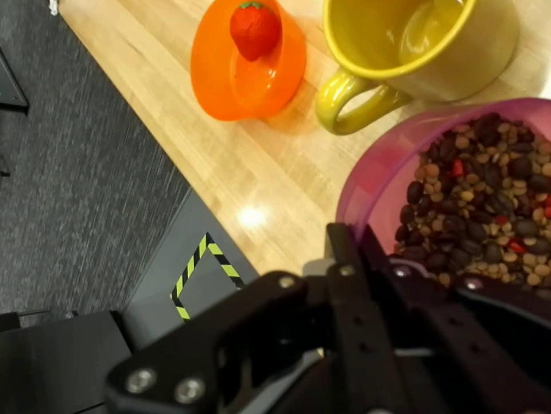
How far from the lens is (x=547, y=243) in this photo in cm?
17.7

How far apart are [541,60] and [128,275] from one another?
255.4 cm

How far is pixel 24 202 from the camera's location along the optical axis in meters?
3.600

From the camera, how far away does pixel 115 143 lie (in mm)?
2601

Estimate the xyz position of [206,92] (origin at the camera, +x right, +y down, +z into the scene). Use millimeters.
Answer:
(-67, -112, 415)

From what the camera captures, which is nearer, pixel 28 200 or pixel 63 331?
pixel 63 331

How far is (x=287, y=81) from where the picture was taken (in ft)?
1.205

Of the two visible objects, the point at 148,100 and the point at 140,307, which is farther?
the point at 140,307

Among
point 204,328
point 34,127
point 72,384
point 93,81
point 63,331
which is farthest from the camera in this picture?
point 34,127

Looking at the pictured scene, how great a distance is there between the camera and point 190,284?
6.982ft

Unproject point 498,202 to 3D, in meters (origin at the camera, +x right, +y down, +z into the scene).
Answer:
(0.097, -0.002, 0.183)

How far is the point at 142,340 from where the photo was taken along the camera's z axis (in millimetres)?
2451

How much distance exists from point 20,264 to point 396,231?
425.8 cm

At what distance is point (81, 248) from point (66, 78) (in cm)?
122.0

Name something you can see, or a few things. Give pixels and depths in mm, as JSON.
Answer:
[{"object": "toy strawberry", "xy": [255, 31], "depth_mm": 372}, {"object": "orange bowl", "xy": [229, 75], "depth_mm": 435}]

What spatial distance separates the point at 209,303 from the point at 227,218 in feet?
5.468

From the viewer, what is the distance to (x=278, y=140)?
404mm

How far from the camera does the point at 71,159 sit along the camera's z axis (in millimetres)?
3006
